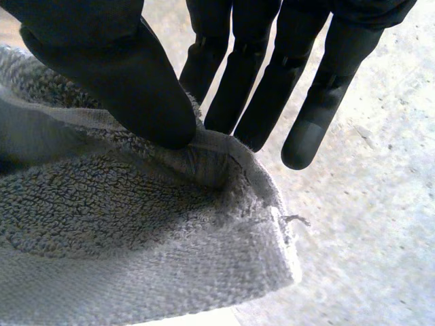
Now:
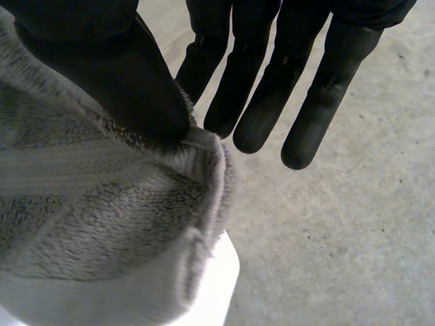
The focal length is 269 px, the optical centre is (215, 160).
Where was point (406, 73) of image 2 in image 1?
[373, 150]
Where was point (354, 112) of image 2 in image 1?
[339, 190]
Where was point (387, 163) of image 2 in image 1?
[383, 232]
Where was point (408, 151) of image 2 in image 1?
[398, 218]
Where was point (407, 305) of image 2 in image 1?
out of view
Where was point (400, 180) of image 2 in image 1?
[401, 247]
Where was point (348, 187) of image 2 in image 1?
[354, 262]
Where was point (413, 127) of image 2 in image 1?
[395, 195]
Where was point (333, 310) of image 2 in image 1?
out of view
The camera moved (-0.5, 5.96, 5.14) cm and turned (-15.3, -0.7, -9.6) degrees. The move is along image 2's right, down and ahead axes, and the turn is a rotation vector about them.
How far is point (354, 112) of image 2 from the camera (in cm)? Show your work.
Match in image 1: (339, 190)
Lens distortion: small
Without the rotation = (339, 190) rotated by (15.3, 0.7, 9.6) degrees = (342, 139)
Shift in y = 139 - 112 = 27 px
Pixels from centre = 139 - 160 = -21 px
Depth = (focal length * move down - pixels from centre * move ahead) / shift = (269 * 5.96 - (-21) * 5.14) / 27 = (1603.24 - (-107.94)) / 27 = 1711.18 / 27 = 63.4 cm
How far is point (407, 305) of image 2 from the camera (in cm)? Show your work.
Match in image 1: out of view, so can't triangulate
Estimated depth: about 67.8 cm
